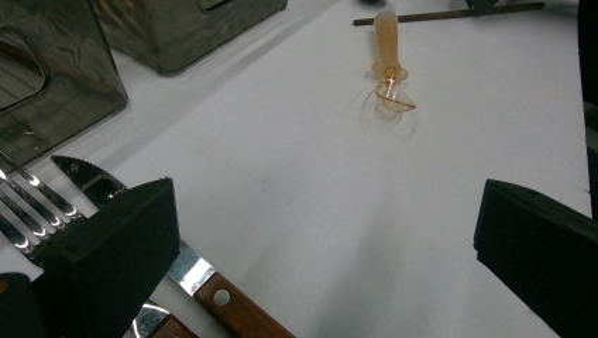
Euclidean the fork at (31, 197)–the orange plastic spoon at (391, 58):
9 inches
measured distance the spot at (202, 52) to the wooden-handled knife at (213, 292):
7 inches
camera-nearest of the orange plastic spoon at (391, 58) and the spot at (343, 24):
The orange plastic spoon at (391, 58)
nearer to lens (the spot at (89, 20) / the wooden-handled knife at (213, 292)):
The wooden-handled knife at (213, 292)
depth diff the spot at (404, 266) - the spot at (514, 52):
-6 inches
